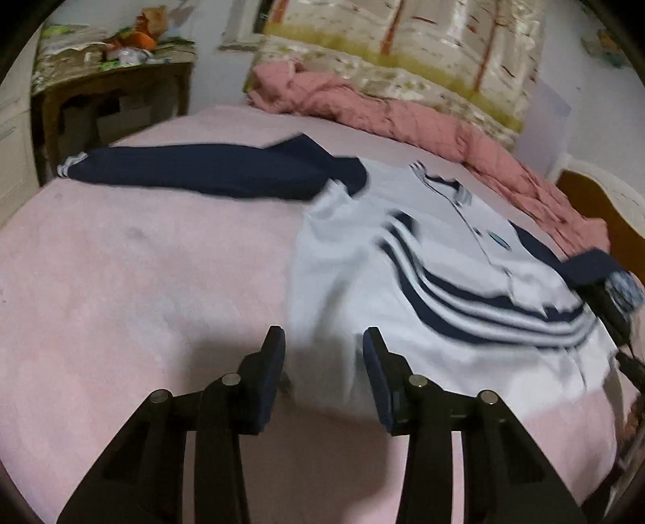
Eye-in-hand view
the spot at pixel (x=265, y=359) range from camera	3.4 inches
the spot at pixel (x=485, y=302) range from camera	9.3 inches
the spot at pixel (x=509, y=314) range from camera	9.1 inches
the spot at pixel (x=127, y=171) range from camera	10.3 inches
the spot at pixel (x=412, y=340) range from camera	6.8 inches
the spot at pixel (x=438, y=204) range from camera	16.9 inches
